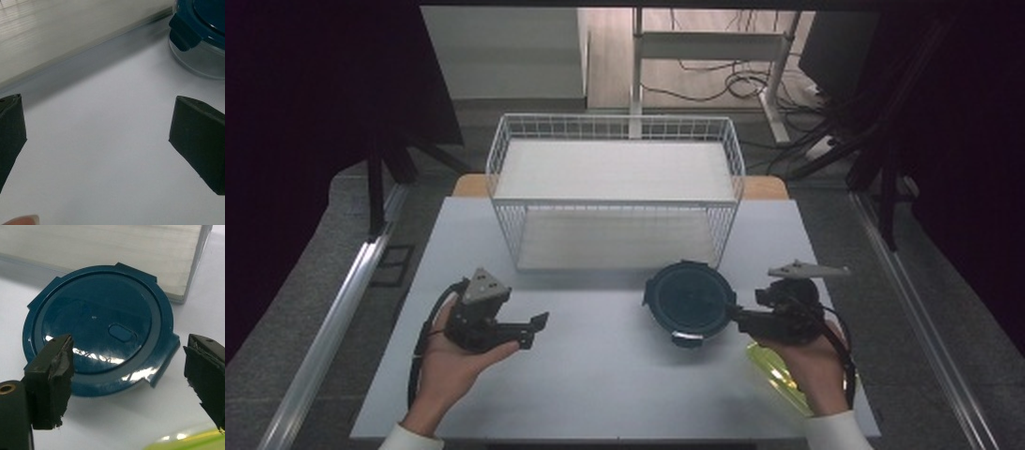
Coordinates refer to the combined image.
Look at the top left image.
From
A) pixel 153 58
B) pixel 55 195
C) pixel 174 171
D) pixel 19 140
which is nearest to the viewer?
pixel 19 140

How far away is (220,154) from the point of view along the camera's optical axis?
8.4 cm

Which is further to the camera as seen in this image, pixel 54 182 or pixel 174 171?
pixel 174 171

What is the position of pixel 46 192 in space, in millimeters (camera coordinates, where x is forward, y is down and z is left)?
(194, 79, 65)

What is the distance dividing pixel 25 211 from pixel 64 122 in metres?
0.101

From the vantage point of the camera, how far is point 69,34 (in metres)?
0.291

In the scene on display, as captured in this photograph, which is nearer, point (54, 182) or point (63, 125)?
point (54, 182)

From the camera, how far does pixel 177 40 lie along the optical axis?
0.864ft

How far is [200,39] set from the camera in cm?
24.1

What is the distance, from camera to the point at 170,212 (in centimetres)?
20.7

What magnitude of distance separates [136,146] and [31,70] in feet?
0.527

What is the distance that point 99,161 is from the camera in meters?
0.220

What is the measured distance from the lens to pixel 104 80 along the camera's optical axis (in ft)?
0.912

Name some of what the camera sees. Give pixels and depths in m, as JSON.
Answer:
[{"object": "container", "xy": [223, 38], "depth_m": 0.243}]

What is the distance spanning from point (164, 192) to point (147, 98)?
11.7 cm

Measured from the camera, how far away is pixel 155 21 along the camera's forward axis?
357 millimetres

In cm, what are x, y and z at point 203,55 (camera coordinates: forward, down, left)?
(28.6, -7.5, -11.8)

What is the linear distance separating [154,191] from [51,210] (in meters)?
0.104
